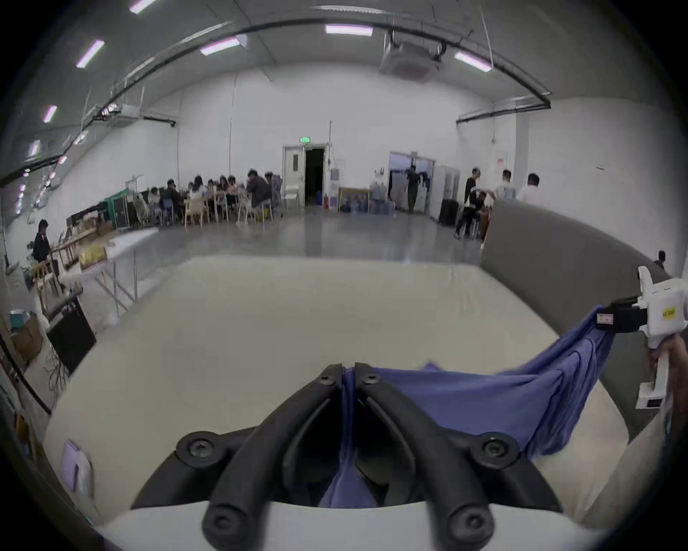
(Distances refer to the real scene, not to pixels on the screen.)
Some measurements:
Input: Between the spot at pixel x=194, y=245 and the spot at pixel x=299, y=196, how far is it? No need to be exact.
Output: As the crow flies, the spot at pixel x=299, y=196 to the spot at pixel x=194, y=245 is 421 cm.
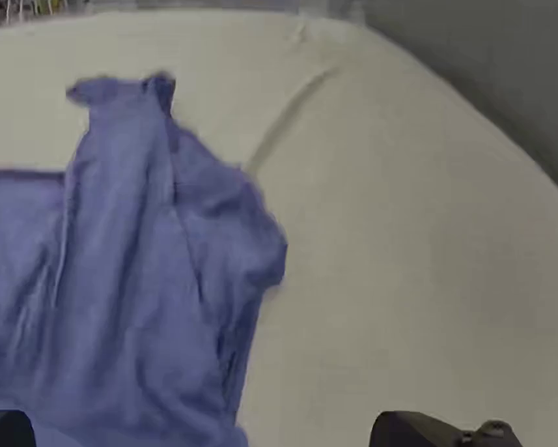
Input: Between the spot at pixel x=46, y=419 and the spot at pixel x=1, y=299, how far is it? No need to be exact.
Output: As the crow flies, the spot at pixel x=1, y=299 to the spot at pixel x=46, y=419 is 11 cm.
